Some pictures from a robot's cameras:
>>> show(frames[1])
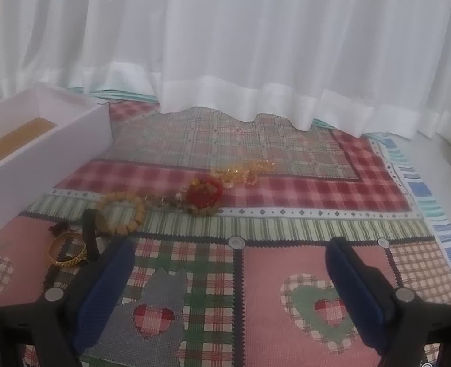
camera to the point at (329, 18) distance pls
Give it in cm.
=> About 49.5cm from the camera.
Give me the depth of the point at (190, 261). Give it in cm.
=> The depth is 34.7cm.
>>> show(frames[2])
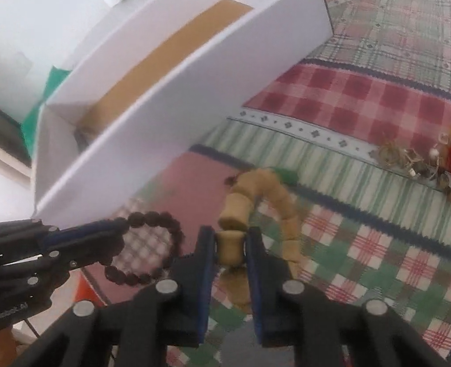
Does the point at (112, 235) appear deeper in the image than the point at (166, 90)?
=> no
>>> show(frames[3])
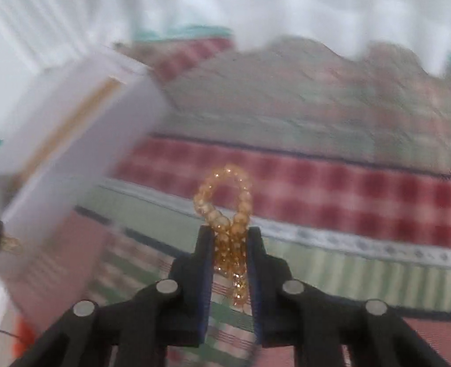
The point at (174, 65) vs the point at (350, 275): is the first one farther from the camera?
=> yes
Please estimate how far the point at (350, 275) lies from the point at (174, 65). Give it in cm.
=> Somewhere around 50.1cm.
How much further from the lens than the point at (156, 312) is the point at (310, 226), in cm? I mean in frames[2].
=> Depth difference is 17.1cm.
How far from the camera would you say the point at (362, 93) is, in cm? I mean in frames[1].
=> Roughly 59.9cm.
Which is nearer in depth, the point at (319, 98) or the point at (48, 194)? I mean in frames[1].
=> I'd say the point at (48, 194).
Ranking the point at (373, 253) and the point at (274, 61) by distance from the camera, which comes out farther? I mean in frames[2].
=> The point at (274, 61) sits farther back.
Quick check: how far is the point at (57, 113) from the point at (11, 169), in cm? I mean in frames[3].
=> They're about 20.0cm apart.
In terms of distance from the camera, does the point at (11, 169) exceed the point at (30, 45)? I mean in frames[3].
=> no
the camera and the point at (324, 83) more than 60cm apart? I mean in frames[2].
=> no
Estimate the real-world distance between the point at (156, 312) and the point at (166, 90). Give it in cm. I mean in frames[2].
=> My estimate is 24.4cm.
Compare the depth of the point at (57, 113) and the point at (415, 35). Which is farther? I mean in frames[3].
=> The point at (57, 113) lies farther out.
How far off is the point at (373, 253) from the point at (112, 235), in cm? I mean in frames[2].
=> I'd say 20.4cm.
